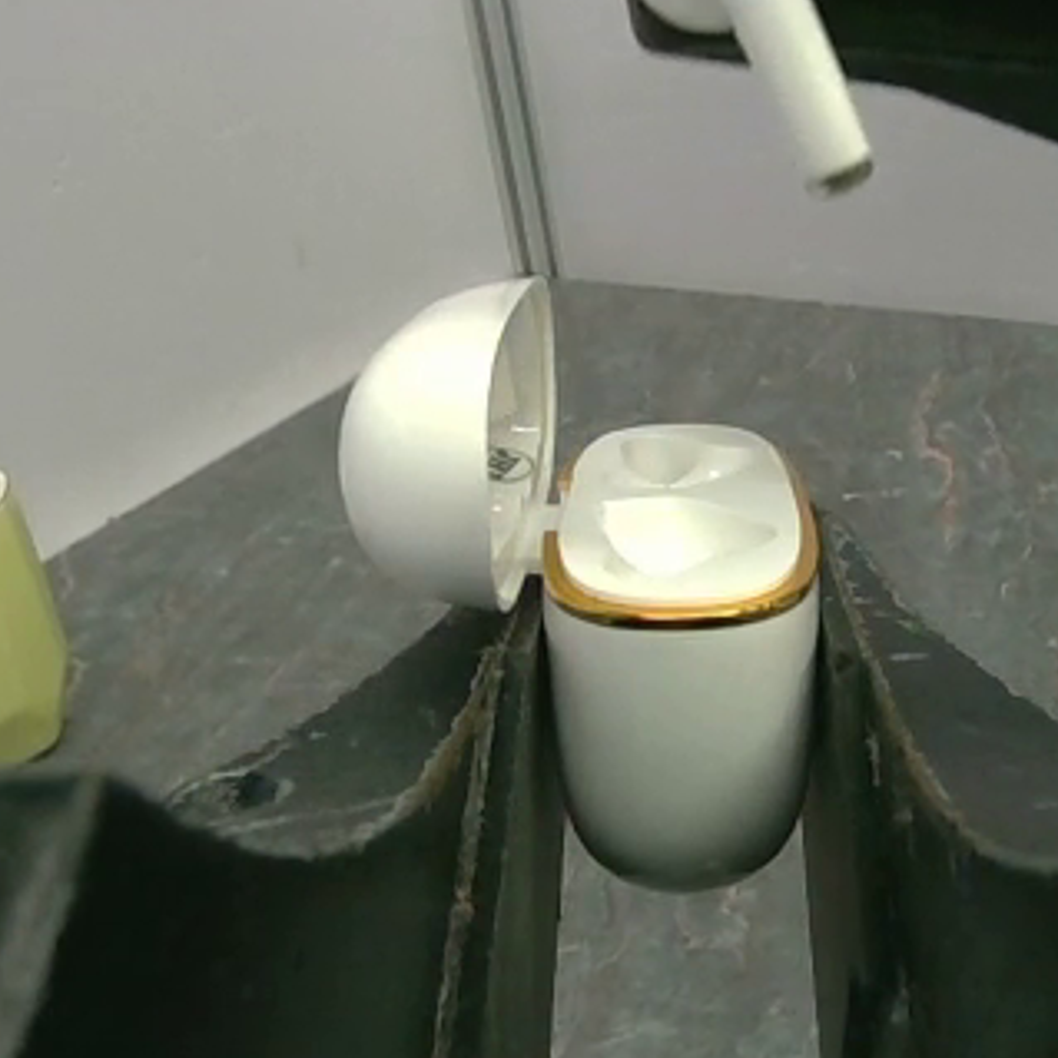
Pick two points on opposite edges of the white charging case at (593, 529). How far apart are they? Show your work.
Real span ≈ 5.3 cm
Endpoints: (430, 310), (798, 805)
Span in the image = √((798 − 430)² + (805 − 310)²) = 617 px
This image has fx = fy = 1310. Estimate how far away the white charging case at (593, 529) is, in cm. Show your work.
Depth = focal length × real span ÷ span in the image = 1310 × 5.3 ÷ 617 = 11.3 cm
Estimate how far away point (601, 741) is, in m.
0.105
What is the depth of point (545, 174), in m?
1.019
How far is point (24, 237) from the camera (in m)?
0.696
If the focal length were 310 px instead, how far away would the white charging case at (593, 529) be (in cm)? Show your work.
Depth = focal length × real span ÷ span in the image = 310 × 5.3 ÷ 617 = 2.7 cm
